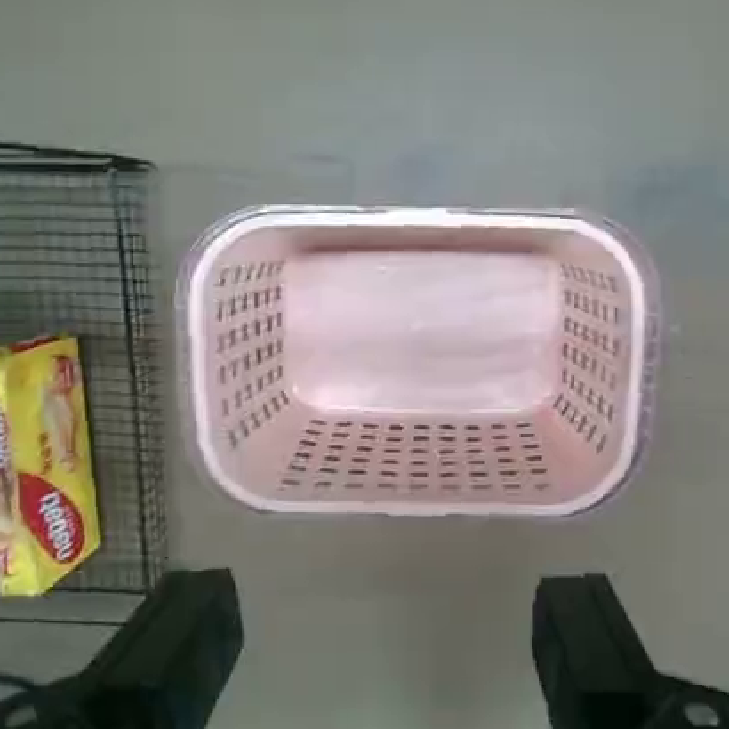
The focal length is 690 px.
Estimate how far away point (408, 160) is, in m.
0.570
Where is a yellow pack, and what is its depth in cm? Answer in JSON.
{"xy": [31, 464], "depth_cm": 54.6}
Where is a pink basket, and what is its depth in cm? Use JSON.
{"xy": [424, 452], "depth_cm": 54.8}
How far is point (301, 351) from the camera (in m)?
0.598
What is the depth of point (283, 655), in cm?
66.6
